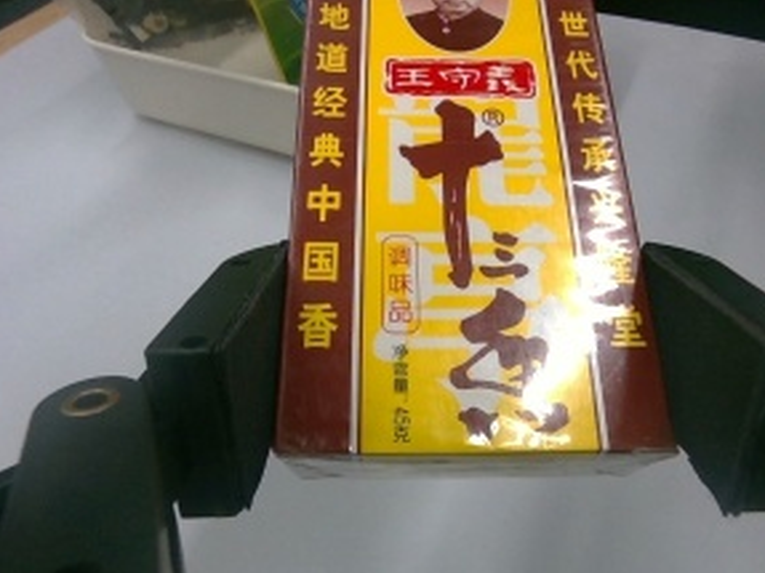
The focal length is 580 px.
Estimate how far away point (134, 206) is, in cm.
29.2
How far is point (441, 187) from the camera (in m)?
0.091
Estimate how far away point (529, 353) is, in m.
0.081
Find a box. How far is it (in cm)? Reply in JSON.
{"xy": [470, 363], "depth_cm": 8.0}
